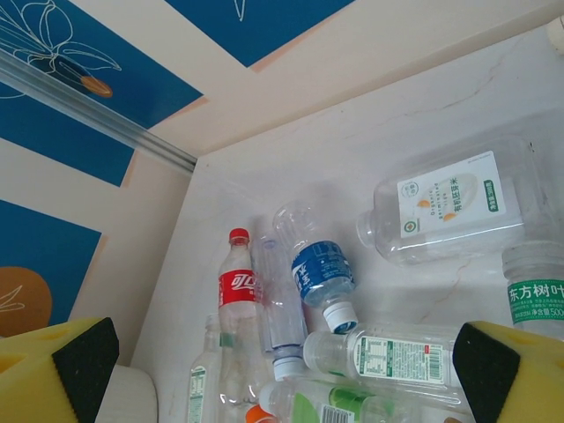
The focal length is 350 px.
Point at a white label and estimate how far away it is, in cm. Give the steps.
Pixel: (461, 193)
Opposite edges: (399, 205), (500, 182)
Size in pixels = √((500 - 399)² + (205 - 182)²) = 104 px
Real size ≈ 8.4 cm
Distance from the camera = focal length · real size / size in pixels = 350 · 8.4 / 104 = 28.3 cm
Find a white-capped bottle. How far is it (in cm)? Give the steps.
Pixel: (322, 272)
Opposite edges: (294, 276), (344, 257)
Size in pixels = √((344 - 294)² + (276 - 257)²) = 53 px
Real size ≈ 5.8 cm
Distance from the camera = focal length · real size / size in pixels = 350 · 5.8 / 53 = 38.3 cm
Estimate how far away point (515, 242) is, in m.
0.277
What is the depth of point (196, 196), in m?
0.768
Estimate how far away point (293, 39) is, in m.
0.448
